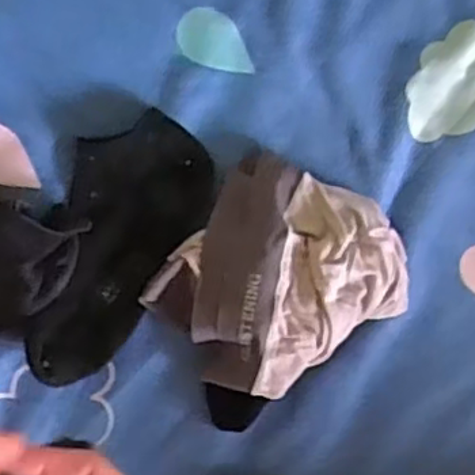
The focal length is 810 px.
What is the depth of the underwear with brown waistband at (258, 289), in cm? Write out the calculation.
Endpoints: (203, 380), (396, 229)
Actual span ≈ 17.6 cm
Span in the image = √((396 - 203)² + (380 - 229)²) = 245 px
Depth = focal length × actual span / span in the image = 810 × 17.6 / 245 = 58.2 cm
